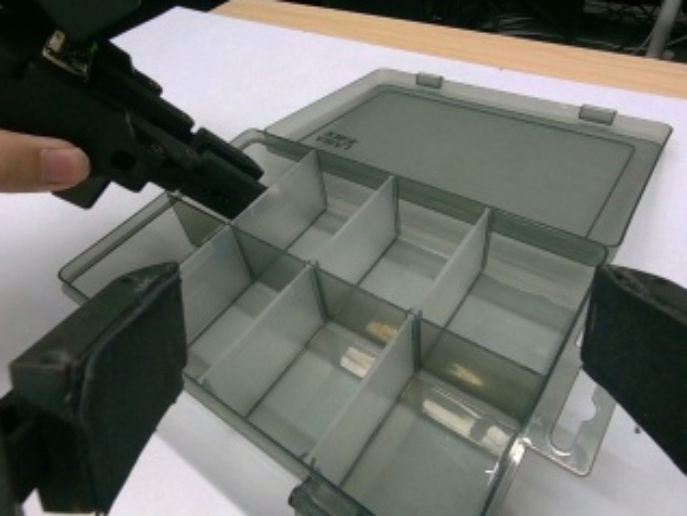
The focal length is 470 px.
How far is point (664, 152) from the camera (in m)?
0.27
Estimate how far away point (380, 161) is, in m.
0.29
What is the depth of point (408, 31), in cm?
47.0
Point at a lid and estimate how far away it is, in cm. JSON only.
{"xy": [545, 159], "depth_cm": 27.8}
